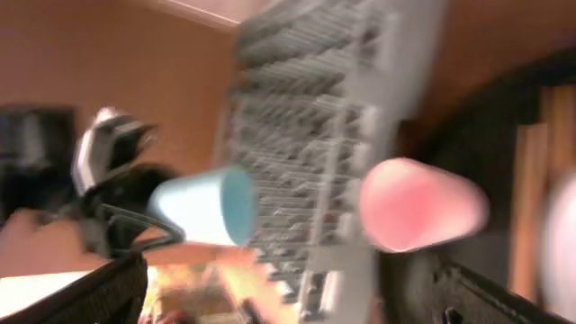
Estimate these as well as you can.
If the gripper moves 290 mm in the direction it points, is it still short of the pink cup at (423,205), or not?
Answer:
No
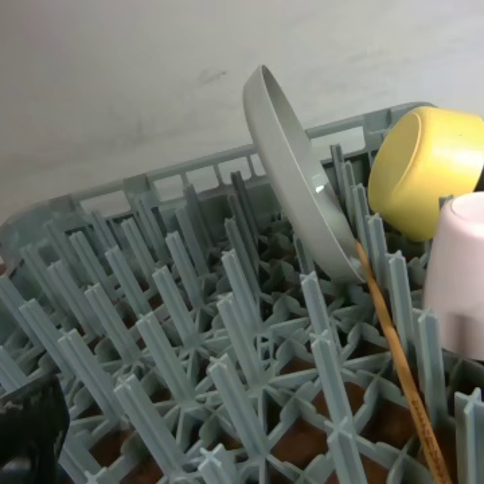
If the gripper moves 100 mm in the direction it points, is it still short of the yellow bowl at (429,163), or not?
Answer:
Yes
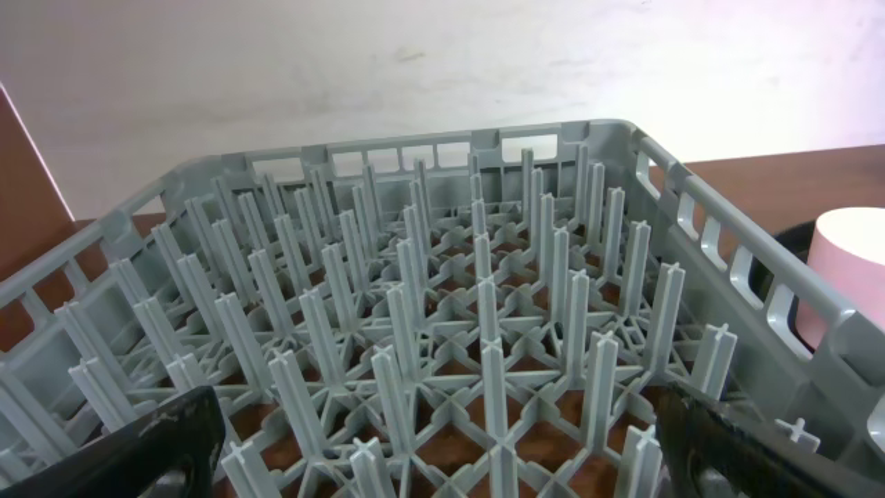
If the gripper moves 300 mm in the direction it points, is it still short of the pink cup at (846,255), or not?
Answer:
No
